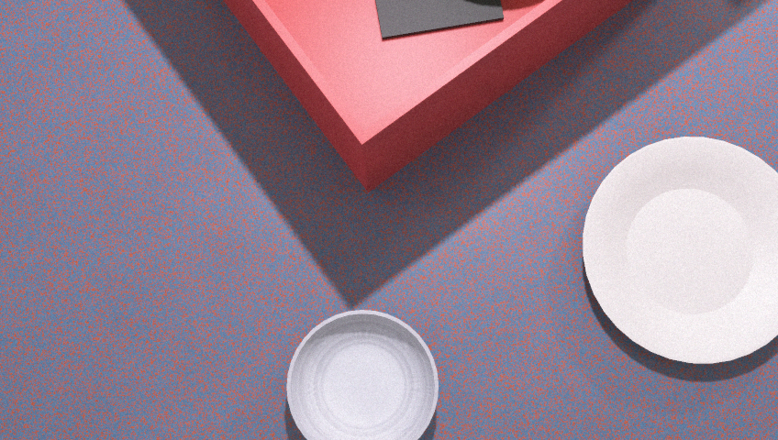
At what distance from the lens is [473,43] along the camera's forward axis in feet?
2.604

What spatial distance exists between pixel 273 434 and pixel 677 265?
1.158 ft

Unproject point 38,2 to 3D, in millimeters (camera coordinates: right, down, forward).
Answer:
(-301, -187, 804)

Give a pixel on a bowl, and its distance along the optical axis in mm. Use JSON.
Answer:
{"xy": [362, 379], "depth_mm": 749}

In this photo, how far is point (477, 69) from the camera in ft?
2.097

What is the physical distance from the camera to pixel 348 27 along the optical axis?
796 millimetres

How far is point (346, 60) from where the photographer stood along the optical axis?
0.792 metres

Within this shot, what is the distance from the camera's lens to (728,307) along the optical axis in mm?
756

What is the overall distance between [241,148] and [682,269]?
1.231 feet

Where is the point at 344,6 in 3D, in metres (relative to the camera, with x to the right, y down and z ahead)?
(-0.038, -0.182, 0.799)

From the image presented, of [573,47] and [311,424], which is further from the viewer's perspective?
[573,47]

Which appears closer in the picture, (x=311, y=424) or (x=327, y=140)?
(x=311, y=424)

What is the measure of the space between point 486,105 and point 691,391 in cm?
28.5

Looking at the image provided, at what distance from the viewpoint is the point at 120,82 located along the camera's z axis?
79.2 cm

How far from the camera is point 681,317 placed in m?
0.755

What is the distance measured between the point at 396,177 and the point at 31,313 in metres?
0.318

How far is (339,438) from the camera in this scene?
0.732 metres
